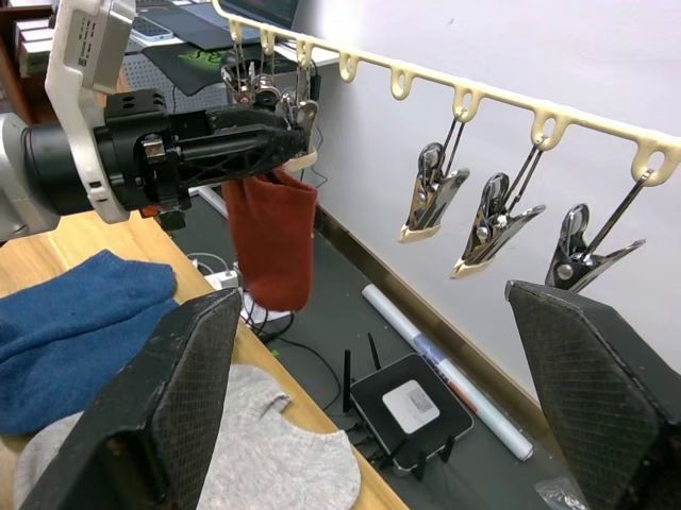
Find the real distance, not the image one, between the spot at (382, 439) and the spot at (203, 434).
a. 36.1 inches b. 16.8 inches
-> a. 36.1 inches
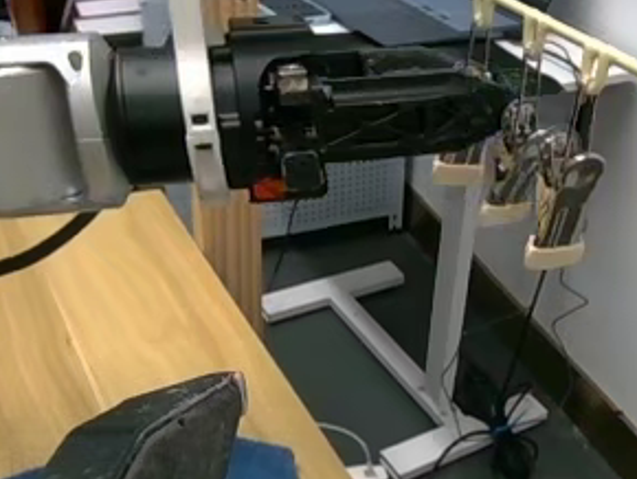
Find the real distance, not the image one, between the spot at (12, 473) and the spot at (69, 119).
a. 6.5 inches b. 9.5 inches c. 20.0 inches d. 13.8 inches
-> b. 9.5 inches
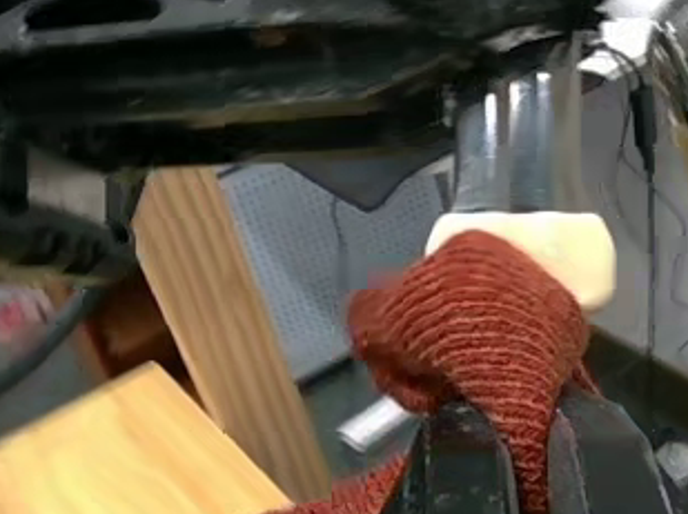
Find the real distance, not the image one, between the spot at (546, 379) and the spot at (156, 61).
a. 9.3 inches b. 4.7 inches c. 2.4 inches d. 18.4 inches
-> c. 2.4 inches
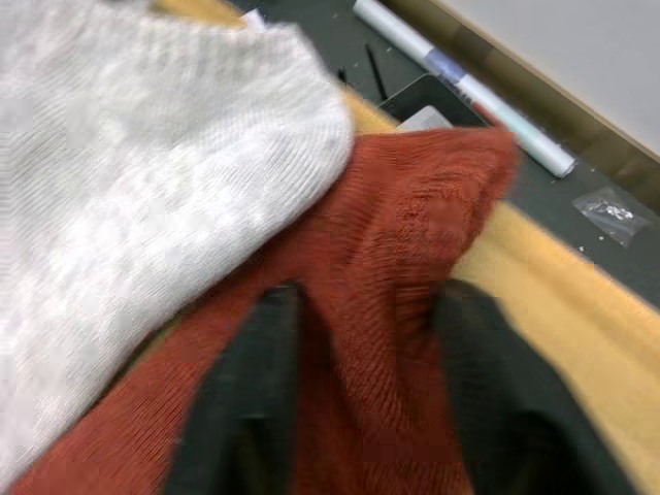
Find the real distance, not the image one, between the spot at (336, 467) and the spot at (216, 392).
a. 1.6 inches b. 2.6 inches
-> a. 1.6 inches
